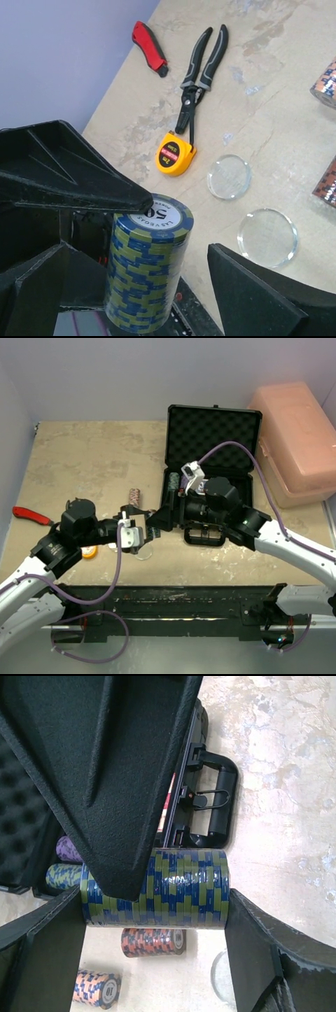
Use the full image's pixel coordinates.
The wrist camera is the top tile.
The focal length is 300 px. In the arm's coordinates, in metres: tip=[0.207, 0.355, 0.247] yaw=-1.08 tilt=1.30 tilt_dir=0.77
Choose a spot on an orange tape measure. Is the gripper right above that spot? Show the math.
Orange tape measure: pixel (175, 152)
Spot straight below the gripper: (137, 246)
Offset right in the image ≈ -0.131 m (measured parallel to the ground, though from here the point appears right of the landing spot)
Offset up in the image ≈ 0.184 m
Image right, in the arm's axes = (cos(yaw), sin(yaw)) = (cos(-1.08), sin(-1.08)) = (0.471, -0.882)
Image up, in the arm's axes = (-sin(yaw), cos(yaw)) = (0.882, 0.471)
Move = offset right · image right + offset up · image up = -0.131 · (0.471, -0.882) + 0.184 · (0.882, 0.471) = (0.101, 0.202) m
Target = tip + move = (0.207, 0.355) + (0.101, 0.202) = (0.308, 0.557) m
Distance to move = √(0.101² + 0.202²) = 0.226 m
Lined up (within 0.02 m)? 0.226 ≥ 0.02, so no
